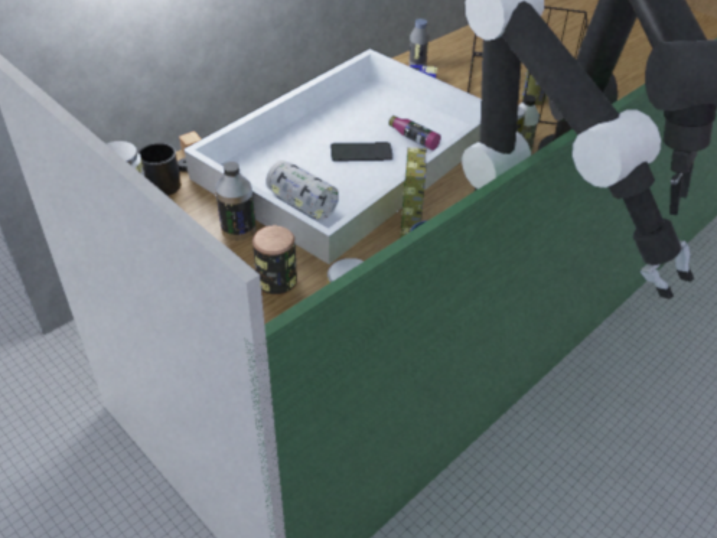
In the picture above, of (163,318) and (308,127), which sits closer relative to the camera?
(163,318)

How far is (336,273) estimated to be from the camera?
4.562 feet

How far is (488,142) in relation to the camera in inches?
53.93

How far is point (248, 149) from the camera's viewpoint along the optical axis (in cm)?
171.3

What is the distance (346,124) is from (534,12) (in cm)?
68.5

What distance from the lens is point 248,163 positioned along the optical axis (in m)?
1.68

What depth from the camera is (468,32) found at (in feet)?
7.09

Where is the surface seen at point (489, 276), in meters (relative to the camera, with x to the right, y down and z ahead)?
(0.257, 0.013, 1.452)

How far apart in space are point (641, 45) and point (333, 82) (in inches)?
38.14

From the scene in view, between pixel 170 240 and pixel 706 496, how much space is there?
59.26 inches

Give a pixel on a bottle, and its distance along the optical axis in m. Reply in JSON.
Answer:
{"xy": [419, 43], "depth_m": 1.937}

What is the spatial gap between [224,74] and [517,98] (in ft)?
3.48

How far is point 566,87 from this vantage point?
1130mm

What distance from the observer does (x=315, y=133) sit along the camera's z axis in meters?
1.76

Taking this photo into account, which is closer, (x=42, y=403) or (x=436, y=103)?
(x=436, y=103)

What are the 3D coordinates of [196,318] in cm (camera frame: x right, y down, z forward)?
(-23.7, 7.1, 113.8)

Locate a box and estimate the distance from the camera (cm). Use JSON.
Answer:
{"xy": [413, 188], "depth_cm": 139.4}

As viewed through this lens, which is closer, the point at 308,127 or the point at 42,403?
the point at 308,127

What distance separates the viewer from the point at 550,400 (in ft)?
6.72
